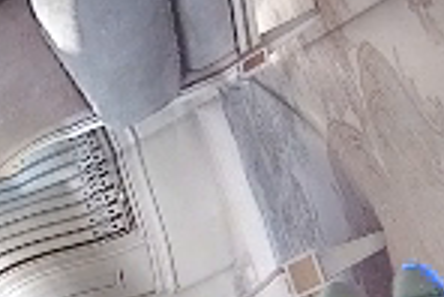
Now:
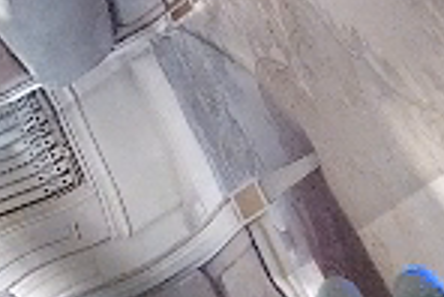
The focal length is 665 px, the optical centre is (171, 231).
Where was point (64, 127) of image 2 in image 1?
[121, 169]
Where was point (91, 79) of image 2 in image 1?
[154, 123]
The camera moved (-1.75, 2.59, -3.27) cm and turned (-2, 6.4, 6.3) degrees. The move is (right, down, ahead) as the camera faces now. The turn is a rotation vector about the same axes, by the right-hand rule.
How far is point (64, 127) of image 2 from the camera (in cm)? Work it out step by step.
In image 1: (121, 169)
Lens distortion: small, but non-square pixels can throw off triangulation
Depth by eye ≈ 61.0 cm
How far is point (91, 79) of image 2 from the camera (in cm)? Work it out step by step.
In image 1: (154, 123)
Lens distortion: small, but non-square pixels can throw off triangulation
Depth by eye ≈ 61.0 cm
